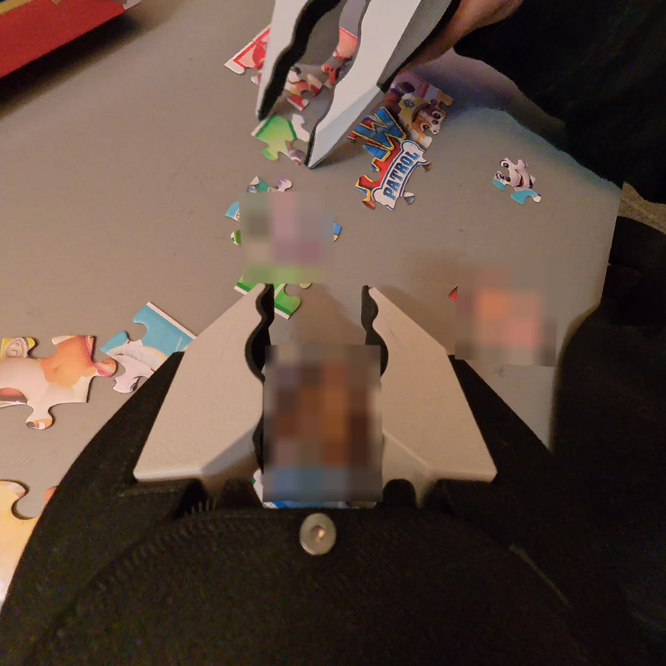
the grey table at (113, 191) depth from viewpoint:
0.177 meters
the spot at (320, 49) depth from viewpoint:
0.212 meters
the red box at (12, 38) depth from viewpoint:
0.159 meters
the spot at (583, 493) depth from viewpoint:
0.188 meters
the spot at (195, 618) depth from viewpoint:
0.043 meters
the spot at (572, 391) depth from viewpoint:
0.212 meters
